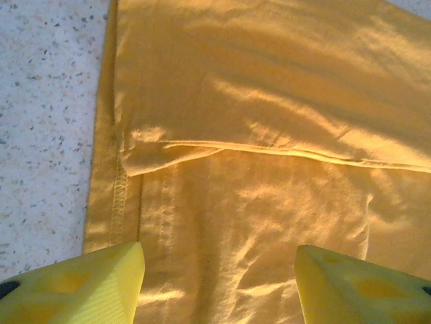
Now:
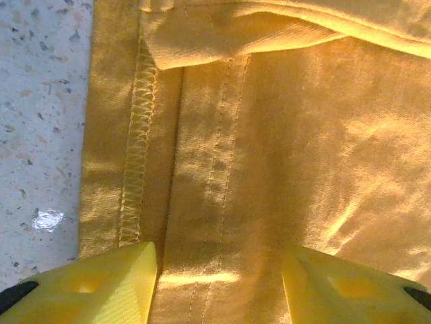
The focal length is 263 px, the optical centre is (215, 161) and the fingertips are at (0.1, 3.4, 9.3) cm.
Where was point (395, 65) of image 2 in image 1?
[261, 158]
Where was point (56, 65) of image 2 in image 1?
[71, 176]
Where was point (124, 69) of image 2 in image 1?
[110, 175]
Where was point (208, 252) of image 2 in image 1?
[162, 278]
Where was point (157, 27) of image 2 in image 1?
[127, 157]
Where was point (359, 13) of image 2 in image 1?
[229, 140]
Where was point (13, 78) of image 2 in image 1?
[48, 186]
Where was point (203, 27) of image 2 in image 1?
[150, 154]
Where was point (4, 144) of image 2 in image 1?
[39, 222]
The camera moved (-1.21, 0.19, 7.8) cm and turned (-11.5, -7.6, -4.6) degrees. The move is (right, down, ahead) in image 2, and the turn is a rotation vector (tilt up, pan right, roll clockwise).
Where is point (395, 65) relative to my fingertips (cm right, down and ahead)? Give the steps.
Same point in image 1: (261, 158)
Lens distortion: small
Corrected for the turn = (261, 158) rotated by (11.5, 7.6, 4.6) degrees = (302, 109)
Parallax in x = 302 - 395 = -93 px
Pixels from centre = 302 - 215 = 87 px
Depth = (focal length * move right - pixels from centre * move ahead) / parallax = (263 * (-1.21) - 87 * 7.8) / (-93) = (-318.23 - 678.6) / (-93) = -996.83 / (-93) = 10.7 cm
Right of the camera = (x - centre x) * depth / focal length = (395 - 215) * 10.7 / 263 = 7.3 cm
Down from the camera = (y - centre y) * depth / focal length = (65 - 161) * 10.7 / 263 = -3.9 cm
From the fingertips = (right, down, depth) - fingertips = (7.3, -3.9, 10.7) - (0.1, 3.4, 9.3) = (7.2, -7.3, 1.4) cm
Would closing now pinch that exact spot? no
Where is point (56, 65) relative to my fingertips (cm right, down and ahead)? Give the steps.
Same point in image 1: (71, 176)
Lens distortion: small
Corrected for the turn = (71, 176) rotated by (11.5, 7.6, 4.6) degrees = (113, 114)
Parallax in x = 113 - 56 = 57 px
Pixels from centre = 113 - 215 = -102 px
Depth = (focal length * move right - pixels from centre * move ahead) / parallax = (263 * (-1.21) - (-102) * 7.8) / 57 = (-318.23 - (-795.6)) / 57 = 477.37 / 57 = 8.4 cm
Right of the camera = (x - centre x) * depth / focal length = (56 - 215) * 8.4 / 263 = -5.1 cm
Down from the camera = (y - centre y) * depth / focal length = (65 - 161) * 8.4 / 263 = -3.1 cm
From the fingertips = (right, down, depth) - fingertips = (-5.1, -3.1, 8.4) - (0.1, 3.4, 9.3) = (-5.2, -6.5, -0.9) cm
Would closing now pinch that exact spot? no
